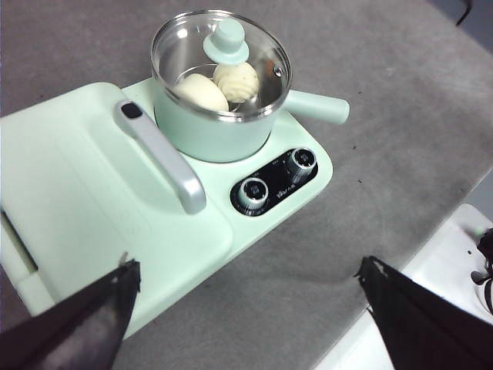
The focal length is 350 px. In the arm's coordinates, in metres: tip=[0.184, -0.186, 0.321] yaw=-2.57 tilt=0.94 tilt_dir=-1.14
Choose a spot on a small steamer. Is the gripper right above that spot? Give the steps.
Small steamer: at (215, 124)
Spot straight below the gripper: (202, 363)
Error right in the image ≈ -0.010 m (measured in the arm's xy plane; from this camera angle, the point appears right of the landing spot)
Error up in the image ≈ 0.204 m
Image right, in the arm's axes = (cos(yaw), sin(yaw)) = (cos(-2.57), sin(-2.57)) = (-0.841, -0.541)
Image up, in the arm's axes = (-sin(yaw), cos(yaw)) = (0.541, -0.841)
Move = error right × image right + error up × image up = -0.010 × (-0.841, -0.541) + 0.204 × (0.541, -0.841) = (0.119, -0.166) m
Target = tip + move = (0.184, -0.186) + (0.119, -0.166) = (0.303, -0.352) m
Distance to move = √(0.119² + (-0.166)²) = 0.204 m
Lined up (within 0.02 m)? 0.204 ≥ 0.02, so no
